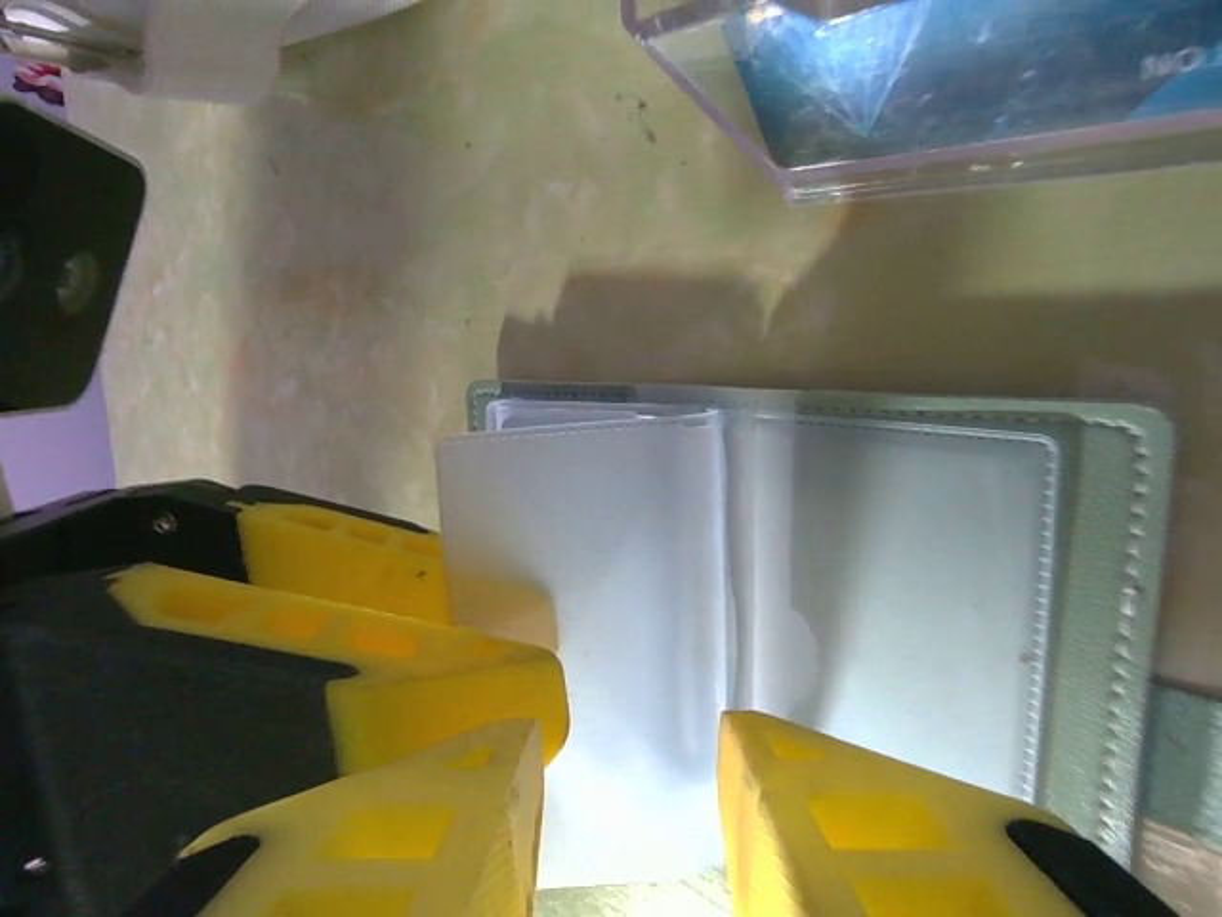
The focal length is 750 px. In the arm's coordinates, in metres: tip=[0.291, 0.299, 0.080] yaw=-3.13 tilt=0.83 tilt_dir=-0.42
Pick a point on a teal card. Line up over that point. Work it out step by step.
Teal card: at (955, 67)
Where the gripper would land: (853, 630)
Gap right in the picture ≈ 0.020 m
Gap up in the picture ≈ 0.088 m
Picture right, in the arm's axes = (cos(yaw), sin(yaw)) = (cos(-3.13), sin(-3.13)) = (-1.000, -0.012)
Picture up, in the arm's axes = (-sin(yaw), cos(yaw)) = (0.012, -1.000)
Move = gap right × picture right + gap up × picture up = 0.020 × (-1.000, -0.012) + 0.088 × (0.012, -1.000) = (-0.019, -0.088) m
Goal = tip + move = (0.291, 0.299) + (-0.019, -0.088) = (0.272, 0.211) m
Length of the move = √((-0.019)² + (-0.088)²) = 0.090 m
Already lined up (within 0.02 m)? 0.090 ≥ 0.02, so no
